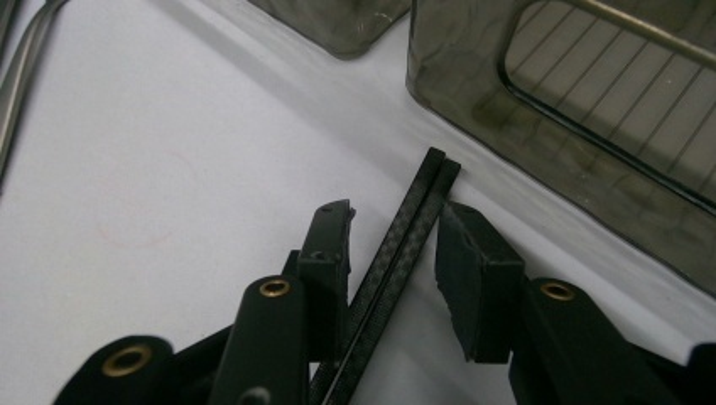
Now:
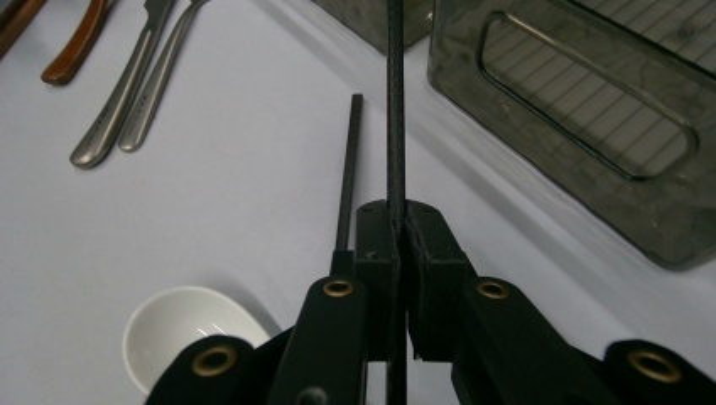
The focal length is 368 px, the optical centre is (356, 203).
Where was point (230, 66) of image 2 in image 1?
[114, 97]
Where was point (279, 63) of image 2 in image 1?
[187, 85]
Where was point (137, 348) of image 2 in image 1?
out of view
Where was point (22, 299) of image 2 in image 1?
out of view
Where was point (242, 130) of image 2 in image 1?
[140, 201]
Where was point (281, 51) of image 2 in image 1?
[187, 66]
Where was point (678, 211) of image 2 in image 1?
out of view
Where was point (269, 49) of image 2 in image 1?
[170, 65]
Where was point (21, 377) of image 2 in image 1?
out of view
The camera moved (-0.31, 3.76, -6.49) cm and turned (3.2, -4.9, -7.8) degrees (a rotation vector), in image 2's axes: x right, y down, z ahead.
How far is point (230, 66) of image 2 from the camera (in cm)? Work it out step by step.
Same point in image 1: (114, 97)
Lens distortion: small
With the camera's turn undone = (114, 97) rotated by (-3.2, 4.9, 7.8) degrees = (174, 96)
Parallax in x = 174 - 230 = -56 px
Pixels from centre = 174 - 356 = -182 px
Depth = (focal length * move right - pixels from centre * move ahead) / parallax = (368 * (-0.31) - (-182) * (-6.49)) / (-56) = (-114.08 - 1181.18) / (-56) = -1295.26 / (-56) = 23.1 cm
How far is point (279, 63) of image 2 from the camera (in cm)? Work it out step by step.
Same point in image 1: (187, 85)
Lens distortion: small
With the camera's turn undone = (187, 85) rotated by (-3.2, 4.9, 7.8) degrees = (241, 92)
Parallax in x = 241 - 279 = -38 px
Pixels from centre = 241 - 356 = -115 px
Depth = (focal length * move right - pixels from centre * move ahead) / parallax = (368 * (-0.31) - (-115) * (-6.49)) / (-38) = (-114.08 - 746.35) / (-38) = -860.43 / (-38) = 22.6 cm
